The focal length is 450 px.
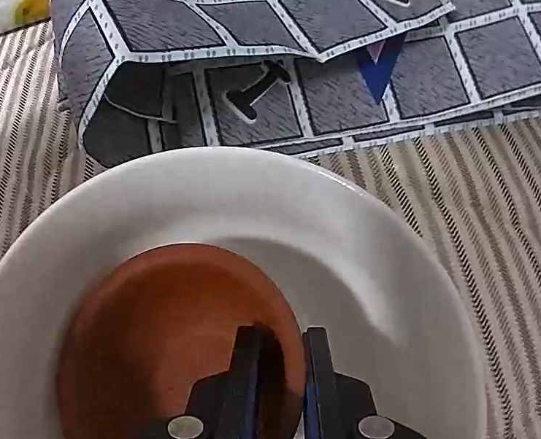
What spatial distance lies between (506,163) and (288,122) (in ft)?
0.328

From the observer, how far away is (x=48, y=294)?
108mm

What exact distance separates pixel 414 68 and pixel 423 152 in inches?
1.58

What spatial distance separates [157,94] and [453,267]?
13.8 cm

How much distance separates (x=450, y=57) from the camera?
7.35 inches

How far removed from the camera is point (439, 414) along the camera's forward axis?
8.8 cm

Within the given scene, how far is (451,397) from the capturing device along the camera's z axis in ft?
0.287

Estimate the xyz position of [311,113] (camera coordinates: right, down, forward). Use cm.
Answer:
(1.7, -4.5, 18.7)

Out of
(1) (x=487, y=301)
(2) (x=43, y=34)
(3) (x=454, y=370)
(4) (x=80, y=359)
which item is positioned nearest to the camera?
(3) (x=454, y=370)

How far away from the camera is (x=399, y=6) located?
18.2 cm

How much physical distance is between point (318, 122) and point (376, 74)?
3.6cm

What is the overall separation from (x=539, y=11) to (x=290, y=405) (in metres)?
0.205

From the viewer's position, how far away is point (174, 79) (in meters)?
0.180

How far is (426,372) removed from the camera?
0.313ft

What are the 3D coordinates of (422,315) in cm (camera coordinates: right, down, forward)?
(3.5, 2.2, 9.8)

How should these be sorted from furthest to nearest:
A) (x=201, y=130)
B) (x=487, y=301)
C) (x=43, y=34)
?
1. (x=43, y=34)
2. (x=201, y=130)
3. (x=487, y=301)

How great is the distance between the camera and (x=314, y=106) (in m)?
0.188

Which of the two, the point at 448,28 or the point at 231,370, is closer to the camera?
the point at 231,370

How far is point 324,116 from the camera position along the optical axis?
0.616 ft

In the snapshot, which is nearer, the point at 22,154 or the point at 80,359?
the point at 80,359

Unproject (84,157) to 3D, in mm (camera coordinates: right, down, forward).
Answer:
(-84, -28, 190)

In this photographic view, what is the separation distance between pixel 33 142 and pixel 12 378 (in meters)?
0.137

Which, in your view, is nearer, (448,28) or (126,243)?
(126,243)
